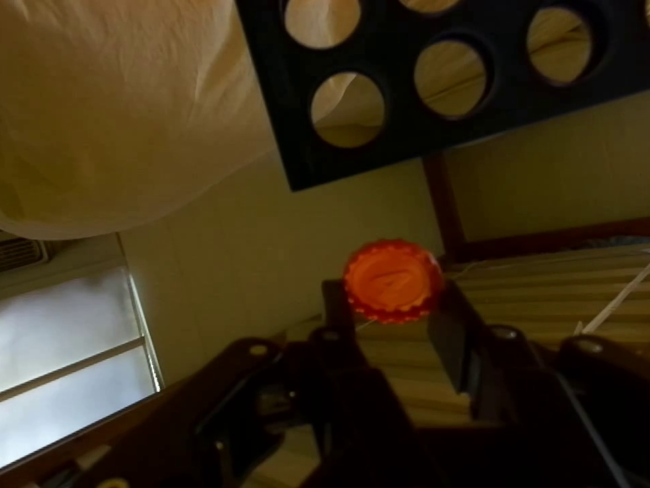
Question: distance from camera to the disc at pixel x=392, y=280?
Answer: That's 0.159 m.

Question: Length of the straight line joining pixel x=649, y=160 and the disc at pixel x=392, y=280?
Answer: That's roughly 1.673 m.

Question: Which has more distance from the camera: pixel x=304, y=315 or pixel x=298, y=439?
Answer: Pixel x=304, y=315, by depth.

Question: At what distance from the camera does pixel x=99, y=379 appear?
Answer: About 1.203 m.

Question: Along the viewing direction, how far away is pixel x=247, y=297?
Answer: Approximately 1.508 m.

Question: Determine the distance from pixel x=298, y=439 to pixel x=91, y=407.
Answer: Estimated: 0.613 m.

